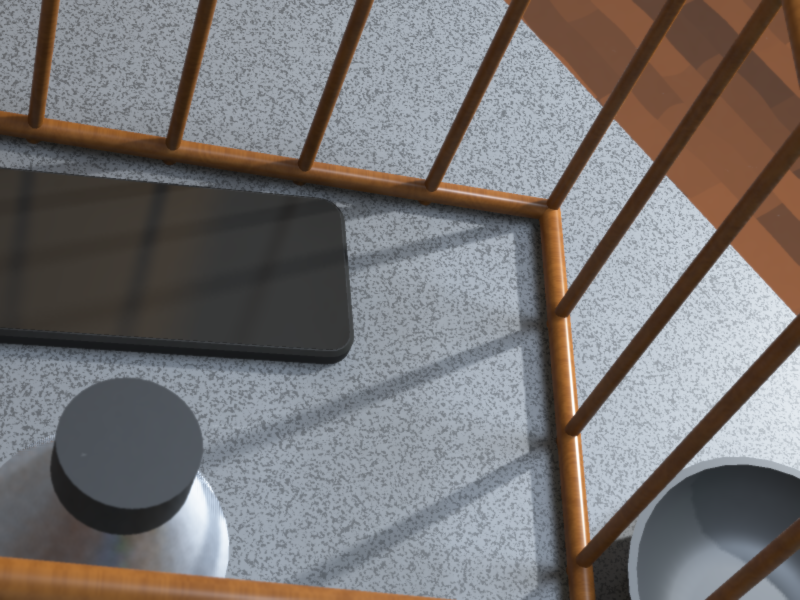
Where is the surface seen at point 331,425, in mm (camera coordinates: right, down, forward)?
(-23, 43, 520)

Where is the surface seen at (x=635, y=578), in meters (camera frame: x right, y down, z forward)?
(0.076, 0.089, 0.491)

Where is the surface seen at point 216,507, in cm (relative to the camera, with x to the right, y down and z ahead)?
(-4.3, 4.9, 35.9)

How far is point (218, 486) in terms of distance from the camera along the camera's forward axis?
19.54 inches

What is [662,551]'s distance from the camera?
20.44 inches

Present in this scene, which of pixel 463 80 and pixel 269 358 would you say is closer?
pixel 269 358

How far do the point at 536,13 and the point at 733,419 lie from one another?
1.233 metres

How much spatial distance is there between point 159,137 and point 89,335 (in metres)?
0.088

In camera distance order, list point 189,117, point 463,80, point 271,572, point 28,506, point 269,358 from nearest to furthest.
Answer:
1. point 28,506
2. point 271,572
3. point 269,358
4. point 189,117
5. point 463,80

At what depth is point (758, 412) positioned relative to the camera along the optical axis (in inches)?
22.59

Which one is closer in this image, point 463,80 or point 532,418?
point 532,418

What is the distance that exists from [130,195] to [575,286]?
161 mm

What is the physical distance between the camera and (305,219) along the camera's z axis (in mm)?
554

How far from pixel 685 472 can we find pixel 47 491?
259 millimetres

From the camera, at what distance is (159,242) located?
1.742 feet

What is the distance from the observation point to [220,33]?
602 millimetres

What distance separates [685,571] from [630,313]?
107mm

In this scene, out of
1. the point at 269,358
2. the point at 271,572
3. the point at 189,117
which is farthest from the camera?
the point at 189,117

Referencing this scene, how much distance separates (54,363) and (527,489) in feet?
0.544

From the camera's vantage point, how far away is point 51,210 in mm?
526

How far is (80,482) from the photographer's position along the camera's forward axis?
0.305m

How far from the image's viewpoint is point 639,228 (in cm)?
60.7
